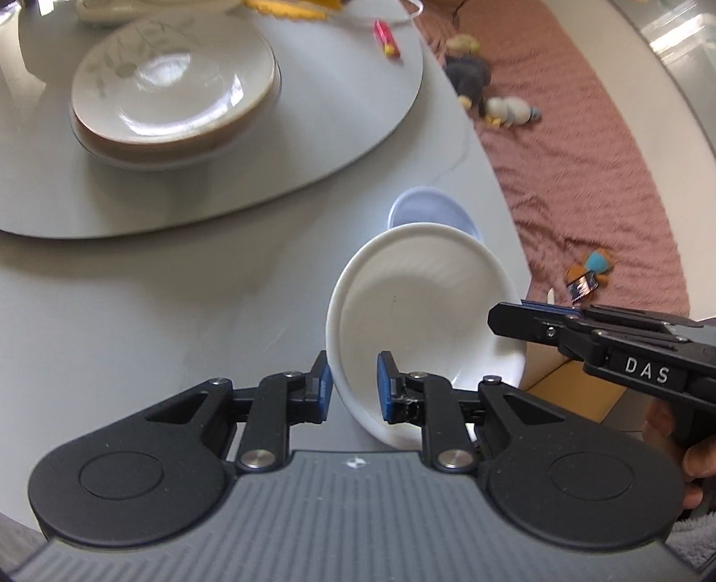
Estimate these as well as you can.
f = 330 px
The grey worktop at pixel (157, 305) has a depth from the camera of 23.1 cm.
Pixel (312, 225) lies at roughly 30.6 cm from the camera.
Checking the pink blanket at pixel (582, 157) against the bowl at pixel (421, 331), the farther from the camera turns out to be the pink blanket.
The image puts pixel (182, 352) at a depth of 23.2 cm.
